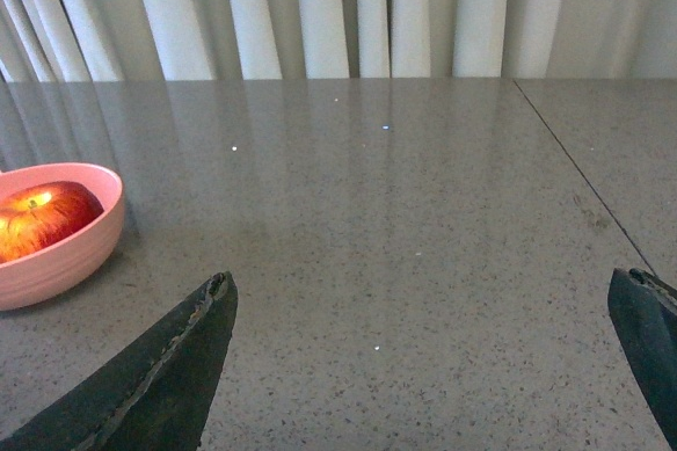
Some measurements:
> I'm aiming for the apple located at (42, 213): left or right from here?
Left.
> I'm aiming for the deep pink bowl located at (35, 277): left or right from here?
Left.
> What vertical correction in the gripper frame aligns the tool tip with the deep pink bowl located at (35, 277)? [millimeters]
Down by 129 millimeters.
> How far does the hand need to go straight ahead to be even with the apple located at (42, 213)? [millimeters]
Approximately 184 millimeters.
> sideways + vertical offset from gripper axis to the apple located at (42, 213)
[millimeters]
Left by 235 millimeters, down by 109 millimeters.
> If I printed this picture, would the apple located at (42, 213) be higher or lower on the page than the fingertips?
Higher.
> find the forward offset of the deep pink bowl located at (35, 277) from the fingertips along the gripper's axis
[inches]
Approximately 5.6 inches.
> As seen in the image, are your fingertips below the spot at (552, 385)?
No.
